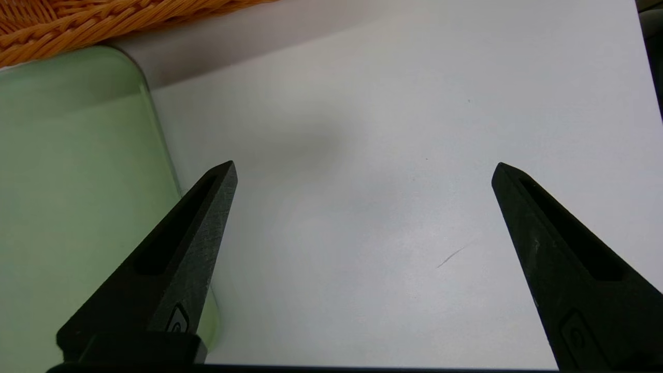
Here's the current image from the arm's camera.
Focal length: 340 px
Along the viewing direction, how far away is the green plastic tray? 27.9cm
